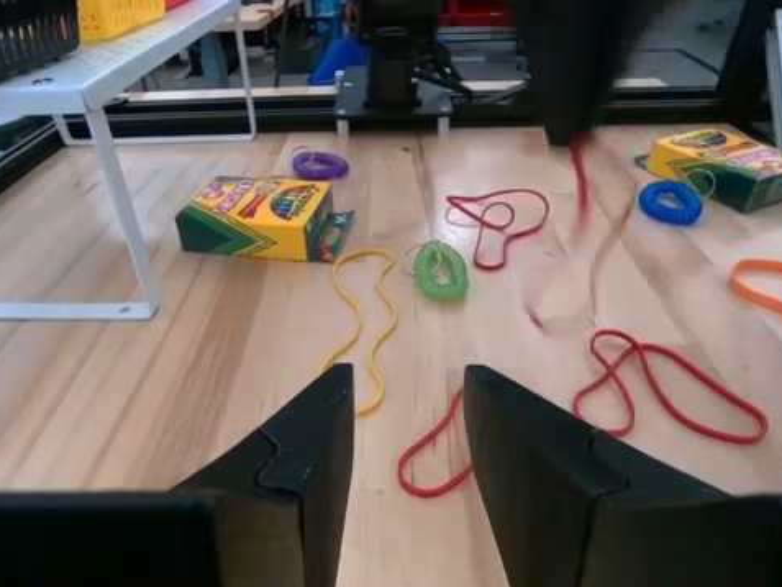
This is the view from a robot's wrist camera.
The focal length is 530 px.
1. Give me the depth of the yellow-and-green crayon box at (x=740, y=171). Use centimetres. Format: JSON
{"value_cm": 40.1}
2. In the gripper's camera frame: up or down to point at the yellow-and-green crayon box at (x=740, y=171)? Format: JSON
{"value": "up"}
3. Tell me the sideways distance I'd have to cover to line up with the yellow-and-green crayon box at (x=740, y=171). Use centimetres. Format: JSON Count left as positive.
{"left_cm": -27.6}
